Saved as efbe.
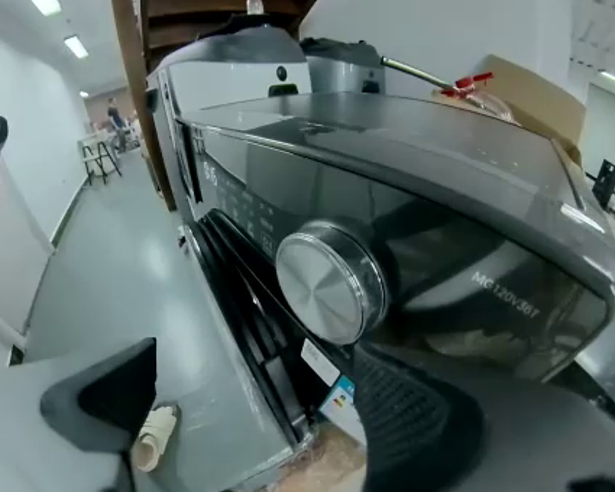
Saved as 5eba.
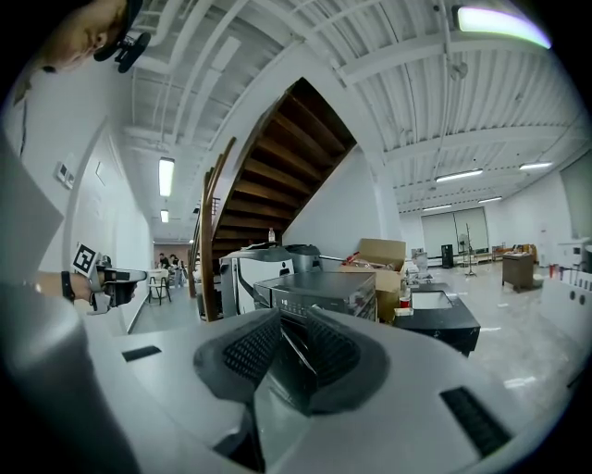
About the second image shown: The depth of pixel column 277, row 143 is 132.4cm.
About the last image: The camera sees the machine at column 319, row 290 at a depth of 58.0cm.
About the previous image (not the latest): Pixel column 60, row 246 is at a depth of 118.2cm.
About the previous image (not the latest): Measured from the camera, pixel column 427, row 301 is 8.8cm away.
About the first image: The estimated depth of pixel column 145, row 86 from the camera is 100.0cm.
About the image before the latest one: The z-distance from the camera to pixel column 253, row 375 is 21.5cm.
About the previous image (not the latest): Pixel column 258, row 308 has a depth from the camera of 23.4cm.
